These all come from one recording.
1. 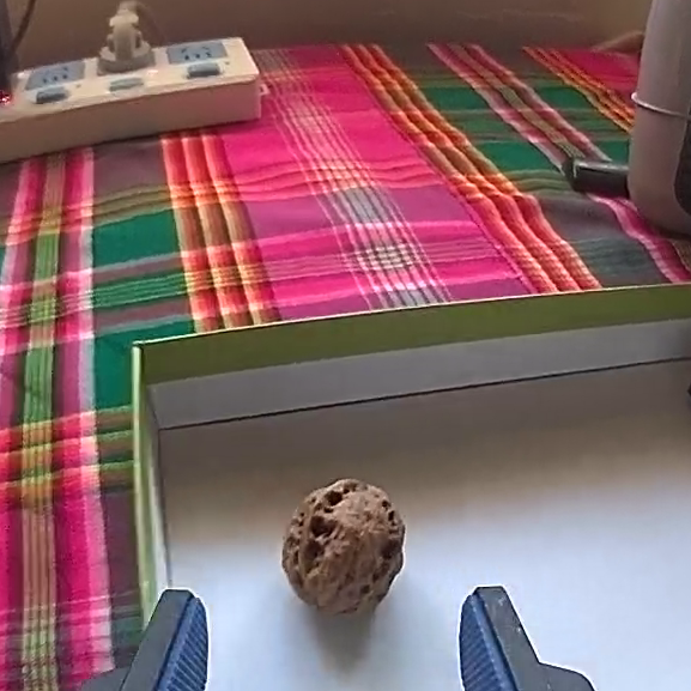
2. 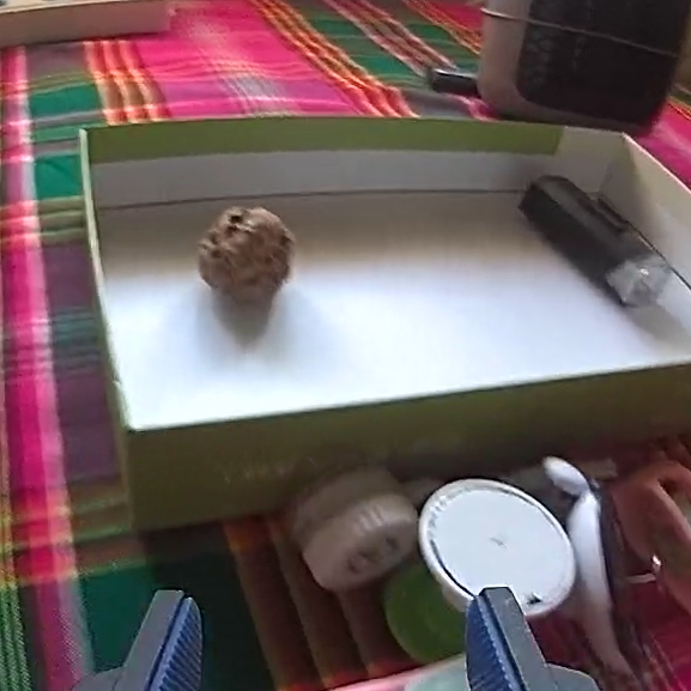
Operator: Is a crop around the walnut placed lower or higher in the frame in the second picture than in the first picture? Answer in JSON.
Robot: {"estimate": "higher"}
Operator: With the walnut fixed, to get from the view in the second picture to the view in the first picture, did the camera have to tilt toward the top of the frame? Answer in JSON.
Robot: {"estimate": "yes"}
